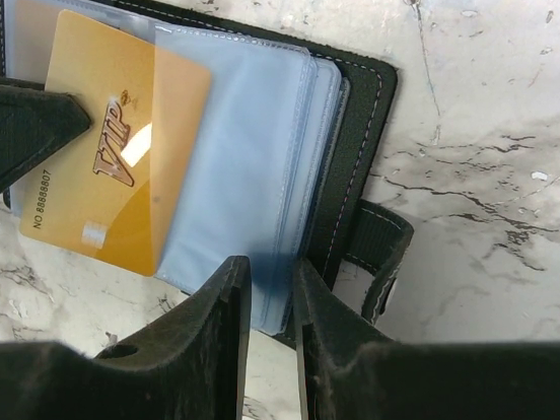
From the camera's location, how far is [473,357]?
0.107 feet

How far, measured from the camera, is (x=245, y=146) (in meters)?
0.139

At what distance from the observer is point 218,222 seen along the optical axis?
152 millimetres

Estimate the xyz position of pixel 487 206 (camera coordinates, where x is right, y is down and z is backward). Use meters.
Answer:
(0.058, -0.001, -0.123)

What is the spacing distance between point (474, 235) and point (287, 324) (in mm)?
71

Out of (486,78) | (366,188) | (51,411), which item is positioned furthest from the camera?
(366,188)

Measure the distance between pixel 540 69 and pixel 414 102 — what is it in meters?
0.031

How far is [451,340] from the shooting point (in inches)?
5.47

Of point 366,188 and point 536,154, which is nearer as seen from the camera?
point 536,154

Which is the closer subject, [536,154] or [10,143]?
[536,154]

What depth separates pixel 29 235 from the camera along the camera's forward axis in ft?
0.554

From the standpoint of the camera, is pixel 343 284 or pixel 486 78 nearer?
pixel 486 78

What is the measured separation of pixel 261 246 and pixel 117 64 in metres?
0.076

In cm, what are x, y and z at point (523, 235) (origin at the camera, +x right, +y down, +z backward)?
(6.8, 0.7, -12.1)

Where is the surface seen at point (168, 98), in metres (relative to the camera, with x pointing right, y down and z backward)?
(-0.036, -0.036, -0.144)

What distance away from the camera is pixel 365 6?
0.120 meters

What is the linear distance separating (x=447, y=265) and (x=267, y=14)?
9.4 centimetres

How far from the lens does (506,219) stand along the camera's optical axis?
12.1 centimetres

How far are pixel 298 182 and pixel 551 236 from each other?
0.236 feet

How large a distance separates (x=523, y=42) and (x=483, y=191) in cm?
3.9

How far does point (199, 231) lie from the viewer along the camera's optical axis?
6.17 inches

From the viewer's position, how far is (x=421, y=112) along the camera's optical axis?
0.122 metres

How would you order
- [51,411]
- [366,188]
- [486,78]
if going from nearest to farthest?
1. [51,411]
2. [486,78]
3. [366,188]
